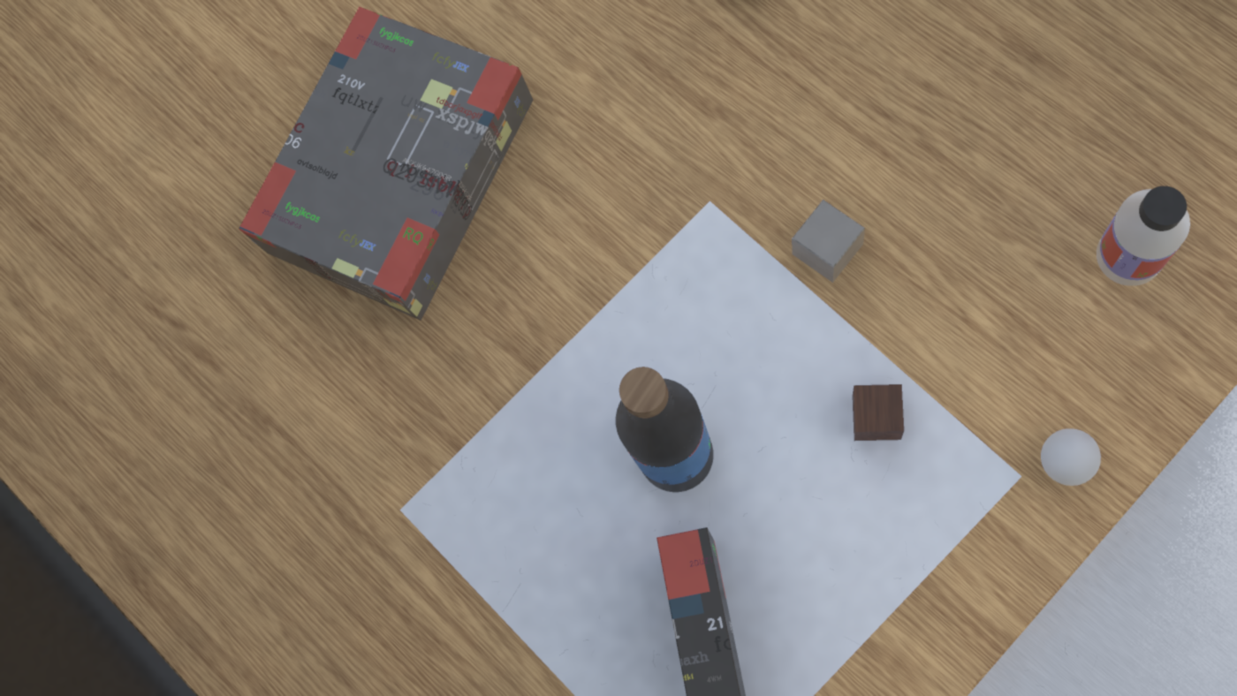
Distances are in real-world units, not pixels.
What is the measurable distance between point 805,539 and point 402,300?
1.213 feet

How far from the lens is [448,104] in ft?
3.691

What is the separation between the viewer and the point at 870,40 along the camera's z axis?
1159mm

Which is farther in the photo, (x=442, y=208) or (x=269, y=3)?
(x=269, y=3)

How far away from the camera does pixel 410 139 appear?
1.122 m

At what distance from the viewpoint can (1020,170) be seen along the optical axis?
1112 millimetres

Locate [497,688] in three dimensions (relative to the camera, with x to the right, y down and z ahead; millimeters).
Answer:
(-94, 265, 1062)

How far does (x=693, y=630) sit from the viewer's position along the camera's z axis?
3.180 ft

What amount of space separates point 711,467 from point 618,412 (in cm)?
15.8

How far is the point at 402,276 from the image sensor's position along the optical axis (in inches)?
42.97

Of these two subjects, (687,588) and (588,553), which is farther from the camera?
(588,553)

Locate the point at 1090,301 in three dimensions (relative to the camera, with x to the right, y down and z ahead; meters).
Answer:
(0.372, -0.037, 1.077)

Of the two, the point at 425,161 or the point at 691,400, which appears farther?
the point at 425,161

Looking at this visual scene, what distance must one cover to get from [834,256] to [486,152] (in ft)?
0.983

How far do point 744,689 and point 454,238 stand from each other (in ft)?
1.424

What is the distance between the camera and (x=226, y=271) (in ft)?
3.884

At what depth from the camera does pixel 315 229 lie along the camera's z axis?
1.112m

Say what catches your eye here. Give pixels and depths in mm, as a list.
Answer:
- block [828,240]: 1076 mm
- bottle [1143,236]: 995 mm
